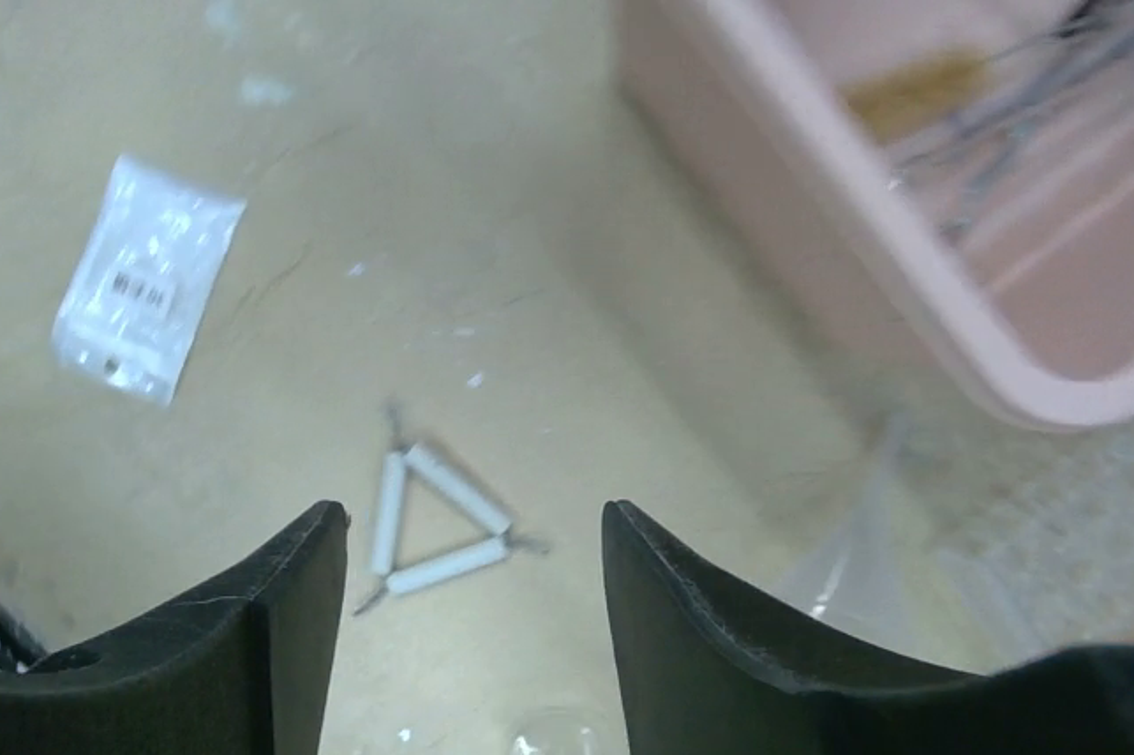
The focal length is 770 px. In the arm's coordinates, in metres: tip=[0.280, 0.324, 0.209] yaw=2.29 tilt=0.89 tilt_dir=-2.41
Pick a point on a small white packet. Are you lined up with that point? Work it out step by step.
Small white packet: at (127, 325)
Going straight down, the gripper lands at: (484, 468)
Gap right in the picture ≈ -0.157 m
Gap up in the picture ≈ 0.063 m
Picture right, in the arm's axes = (cos(yaw), sin(yaw)) = (cos(2.29), sin(2.29)) = (-0.659, 0.752)
Picture up, in the arm's axes = (-sin(yaw), cos(yaw)) = (-0.752, -0.659)
Move = gap right × picture right + gap up × picture up = -0.157 × (-0.659, 0.752) + 0.063 × (-0.752, -0.659) = (0.056, -0.160) m
Goal = tip + move = (0.280, 0.324) + (0.056, -0.160) = (0.336, 0.164) m
Distance to move = √(0.056² + (-0.160)²) = 0.170 m
Lined up (within 0.02 m)? 0.170 ≥ 0.02, so no
